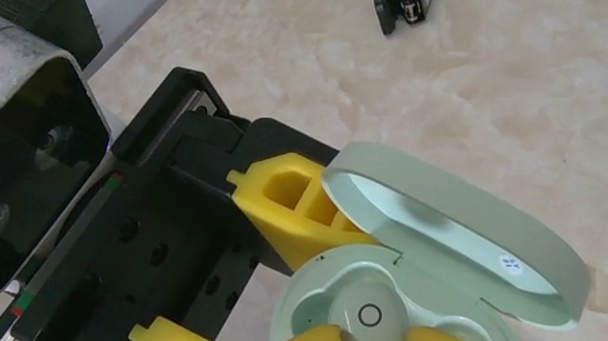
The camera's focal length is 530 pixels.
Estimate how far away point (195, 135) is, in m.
0.143
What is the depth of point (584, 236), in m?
0.280
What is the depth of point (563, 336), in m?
0.259
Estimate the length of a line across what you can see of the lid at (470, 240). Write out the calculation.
Actual size ≈ 5.7 cm
Endpoints: (329, 166), (585, 300)
Size in the image = √((585 − 329)² + (300 − 166)²) = 289 px
